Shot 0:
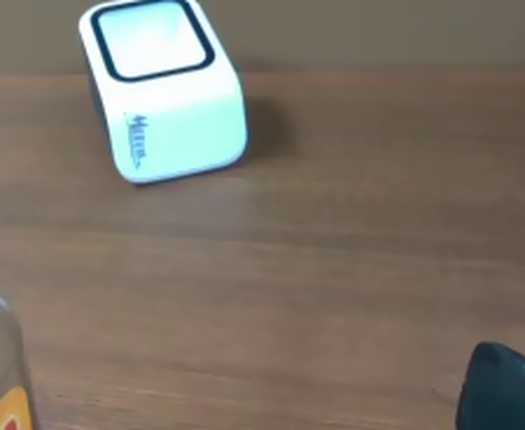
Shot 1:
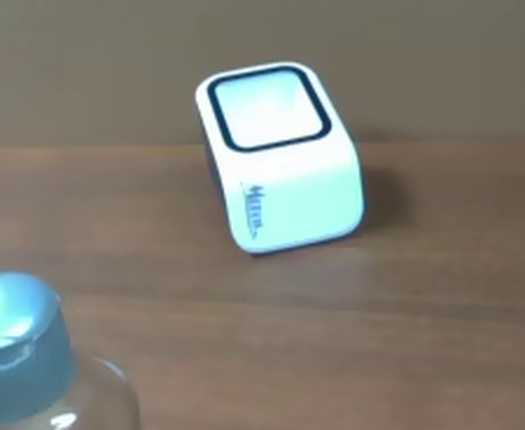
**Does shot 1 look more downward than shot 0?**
no

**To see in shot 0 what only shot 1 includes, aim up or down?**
up

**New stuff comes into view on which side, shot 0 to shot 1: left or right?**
left

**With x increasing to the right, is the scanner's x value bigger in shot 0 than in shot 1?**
no

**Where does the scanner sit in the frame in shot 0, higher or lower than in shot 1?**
higher

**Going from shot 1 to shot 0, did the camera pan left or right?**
right

